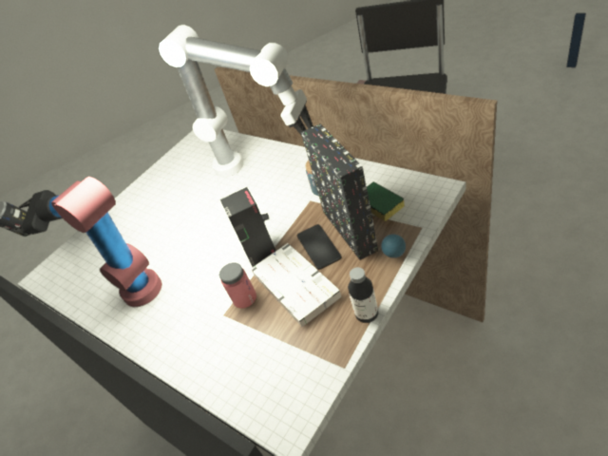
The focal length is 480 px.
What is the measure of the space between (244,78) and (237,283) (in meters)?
0.945

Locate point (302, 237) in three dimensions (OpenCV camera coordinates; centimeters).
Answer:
(-0.4, 2.4, 125.0)

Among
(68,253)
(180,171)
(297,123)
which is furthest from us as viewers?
(180,171)

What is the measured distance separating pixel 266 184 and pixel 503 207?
144.5 cm

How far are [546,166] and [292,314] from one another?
6.552 feet

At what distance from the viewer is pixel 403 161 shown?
1585 millimetres

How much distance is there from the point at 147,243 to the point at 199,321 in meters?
0.363

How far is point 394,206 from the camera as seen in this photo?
48.16 inches

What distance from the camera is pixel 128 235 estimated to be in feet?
4.714

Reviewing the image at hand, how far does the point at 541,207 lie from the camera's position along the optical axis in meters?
2.326

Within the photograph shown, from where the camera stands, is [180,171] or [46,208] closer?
[46,208]

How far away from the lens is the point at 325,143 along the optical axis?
1.068 meters

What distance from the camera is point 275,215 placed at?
1346 millimetres

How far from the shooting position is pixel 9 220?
141.7 cm

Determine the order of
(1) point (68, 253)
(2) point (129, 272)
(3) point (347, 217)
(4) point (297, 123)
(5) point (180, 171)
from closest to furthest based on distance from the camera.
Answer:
(3) point (347, 217) < (2) point (129, 272) < (4) point (297, 123) < (1) point (68, 253) < (5) point (180, 171)

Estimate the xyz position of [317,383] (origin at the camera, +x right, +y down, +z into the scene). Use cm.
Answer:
(2.8, 31.3, 96.5)

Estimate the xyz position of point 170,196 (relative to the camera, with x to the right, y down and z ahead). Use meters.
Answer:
(-0.425, -0.101, 1.525)

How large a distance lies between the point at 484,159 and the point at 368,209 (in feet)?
1.741

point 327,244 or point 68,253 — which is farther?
point 68,253

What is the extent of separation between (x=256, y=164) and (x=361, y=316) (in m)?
0.701

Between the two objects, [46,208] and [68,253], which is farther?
[68,253]

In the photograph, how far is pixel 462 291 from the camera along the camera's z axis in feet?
6.246

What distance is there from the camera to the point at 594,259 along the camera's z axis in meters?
2.060
